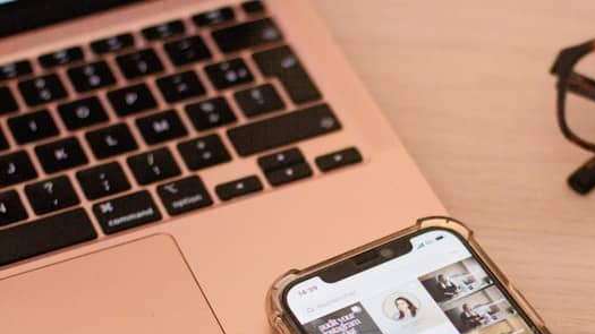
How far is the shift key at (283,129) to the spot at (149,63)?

About 0.055 metres.

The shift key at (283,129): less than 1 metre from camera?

yes

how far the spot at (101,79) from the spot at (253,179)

About 0.068 metres.

